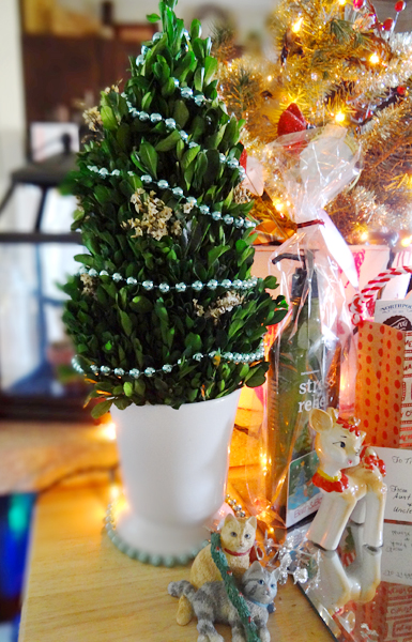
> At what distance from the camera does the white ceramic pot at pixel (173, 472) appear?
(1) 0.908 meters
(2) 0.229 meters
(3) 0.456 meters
3
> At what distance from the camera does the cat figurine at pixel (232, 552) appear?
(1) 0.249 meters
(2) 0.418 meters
2
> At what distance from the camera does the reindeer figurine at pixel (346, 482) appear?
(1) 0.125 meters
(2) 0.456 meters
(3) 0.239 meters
2
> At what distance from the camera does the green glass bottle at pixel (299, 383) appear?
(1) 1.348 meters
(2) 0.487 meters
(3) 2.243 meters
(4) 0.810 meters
2
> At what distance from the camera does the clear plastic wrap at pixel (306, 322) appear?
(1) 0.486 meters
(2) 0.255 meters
1
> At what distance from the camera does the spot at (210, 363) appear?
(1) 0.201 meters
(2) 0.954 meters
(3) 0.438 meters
3
